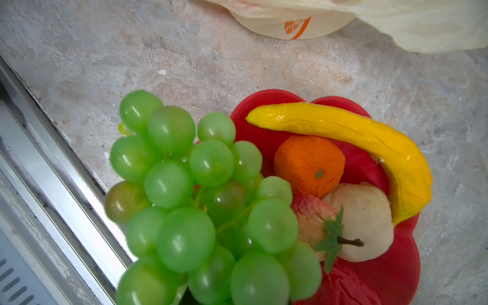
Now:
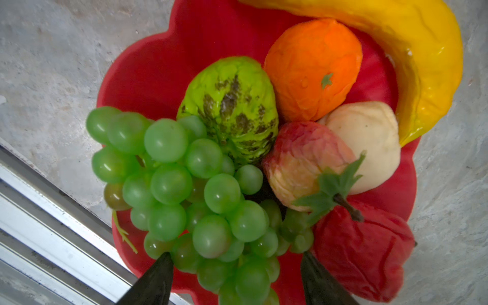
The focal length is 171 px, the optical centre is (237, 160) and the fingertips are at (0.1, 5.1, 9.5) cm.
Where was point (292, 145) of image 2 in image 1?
[298, 207]
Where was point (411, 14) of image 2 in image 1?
[375, 141]
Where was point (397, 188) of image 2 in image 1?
[402, 261]
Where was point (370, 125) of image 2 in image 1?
[366, 208]
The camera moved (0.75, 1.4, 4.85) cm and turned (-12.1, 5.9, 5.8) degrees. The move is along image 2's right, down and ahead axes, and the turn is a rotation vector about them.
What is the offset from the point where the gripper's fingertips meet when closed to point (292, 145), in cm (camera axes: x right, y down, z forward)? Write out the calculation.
Same point in image 1: (298, 207)
Lens distortion: small, but non-square pixels can throw off triangulation
Depth ≈ 9.9 cm
Right of the camera = (x - centre x) * depth / focal length = (292 - 237) * 9.9 / 171 = 3.2 cm
Down from the camera = (y - centre y) * depth / focal length = (145 - 160) * 9.9 / 171 = -0.9 cm
Offset = (right, down, depth) - fingertips = (3.2, -0.9, 9.9) - (0.1, 5.1, 9.5) = (3.1, -6.0, 0.4) cm
Would the fingertips close on that exact spot? no
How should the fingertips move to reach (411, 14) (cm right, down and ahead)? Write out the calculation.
Same point in image 1: (375, 141)
Lens distortion: small, but non-square pixels can throw off triangulation
Depth ≈ 9.7 cm
Right of the camera ≈ 9.9 cm
Down from the camera ≈ -7.7 cm
Offset = (right, down, depth) - fingertips = (9.9, -7.7, 9.7) - (0.1, 5.1, 9.5) = (9.8, -12.8, 0.2) cm
Would the fingertips close on that exact spot? no
